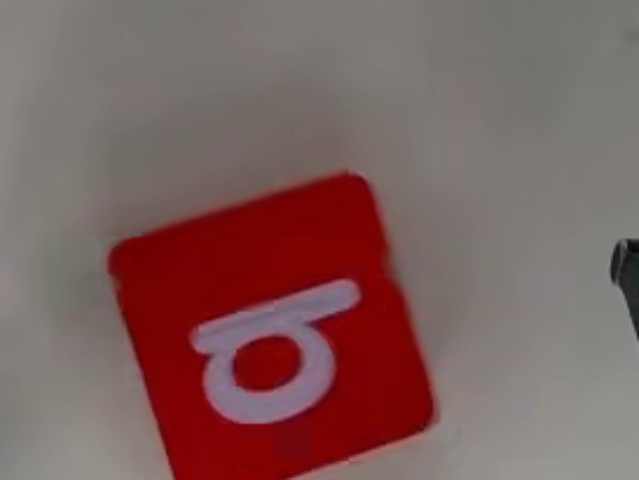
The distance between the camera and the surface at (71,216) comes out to 11.3 cm.
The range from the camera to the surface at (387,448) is 11.9 cm.
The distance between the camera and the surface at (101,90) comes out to 11.4 cm.
